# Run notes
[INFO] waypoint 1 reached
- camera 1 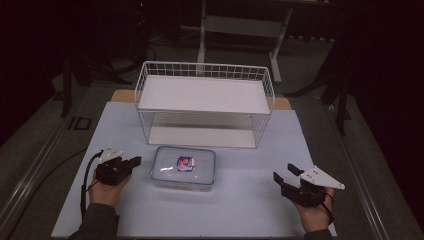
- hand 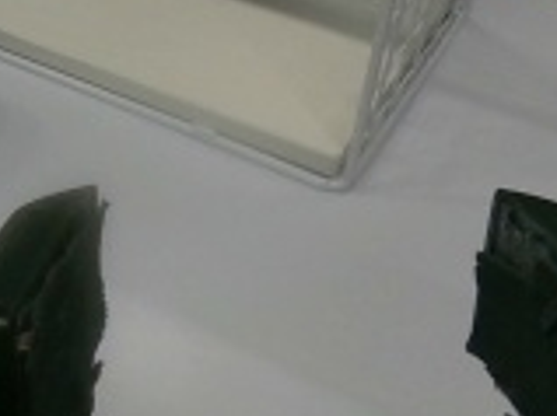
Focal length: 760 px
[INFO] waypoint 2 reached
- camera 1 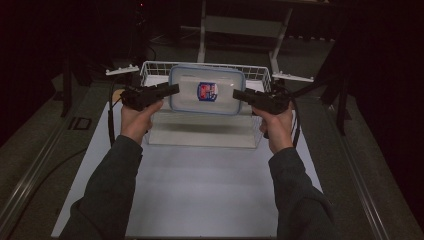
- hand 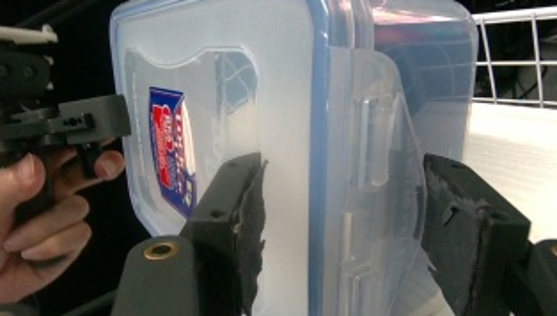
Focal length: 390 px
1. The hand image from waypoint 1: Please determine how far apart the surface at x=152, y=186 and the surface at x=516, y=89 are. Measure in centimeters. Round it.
about 17 centimeters
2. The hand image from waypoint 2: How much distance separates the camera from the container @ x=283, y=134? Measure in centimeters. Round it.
about 10 centimeters
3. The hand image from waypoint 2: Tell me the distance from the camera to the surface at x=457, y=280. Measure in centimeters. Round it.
about 8 centimeters
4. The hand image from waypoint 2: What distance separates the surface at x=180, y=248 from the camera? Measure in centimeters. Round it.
about 7 centimeters
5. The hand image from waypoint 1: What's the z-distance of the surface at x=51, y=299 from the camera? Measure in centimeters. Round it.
about 7 centimeters
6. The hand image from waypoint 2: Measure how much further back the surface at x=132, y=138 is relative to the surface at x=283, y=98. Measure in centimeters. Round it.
about 17 centimeters
